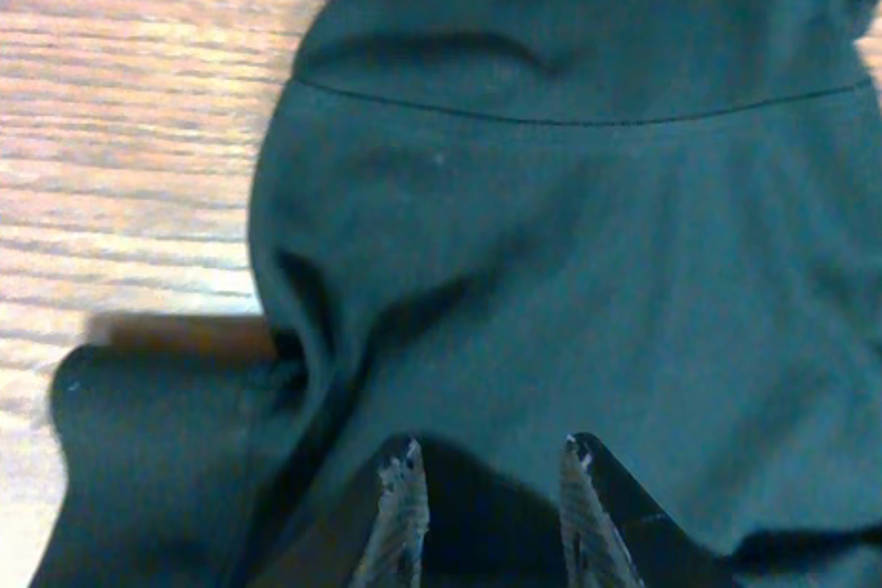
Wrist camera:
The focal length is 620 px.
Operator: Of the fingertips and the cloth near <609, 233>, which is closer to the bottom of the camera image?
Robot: The fingertips.
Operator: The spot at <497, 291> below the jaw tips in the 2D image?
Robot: No.
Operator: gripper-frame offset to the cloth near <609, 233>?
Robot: Right 43mm, down 23mm and forward 134mm.
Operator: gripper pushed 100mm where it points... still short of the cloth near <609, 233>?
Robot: Yes.
